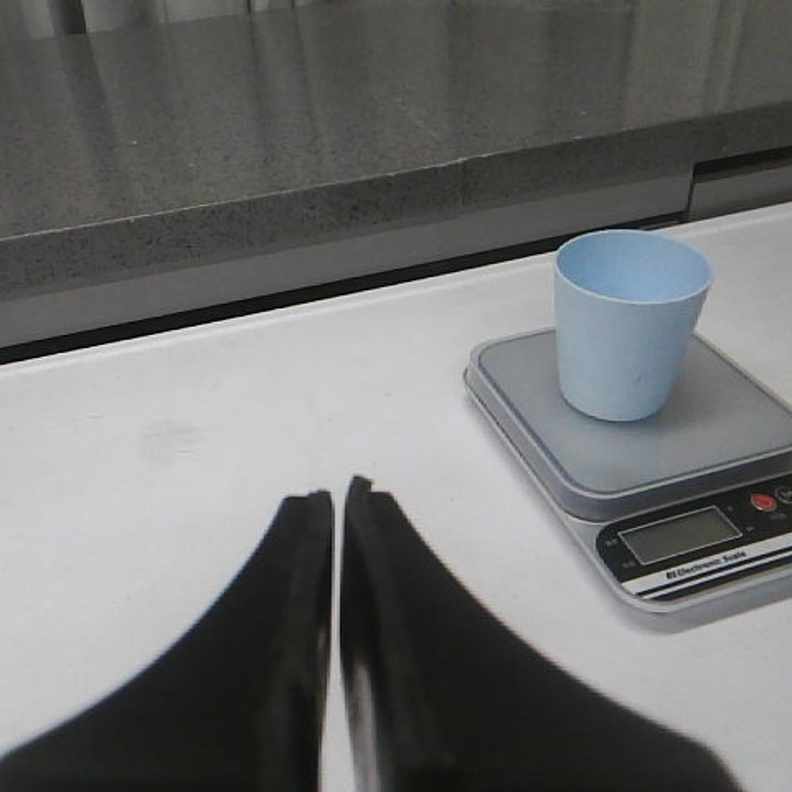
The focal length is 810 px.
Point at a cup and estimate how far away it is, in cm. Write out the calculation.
Position in the image: (604, 353)
Opposite edges: (633, 231), (633, 419)
Size in the image = 419 - 231 = 188 px
True size ≈ 10.0 cm
Distance = focal length × true size / size in the image = 810 × 10.0 / 188 = 43.1 cm
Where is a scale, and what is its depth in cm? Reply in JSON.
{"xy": [707, 499], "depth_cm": 40.8}
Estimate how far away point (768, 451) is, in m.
0.414
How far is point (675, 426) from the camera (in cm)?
43.2
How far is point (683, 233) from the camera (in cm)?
68.7
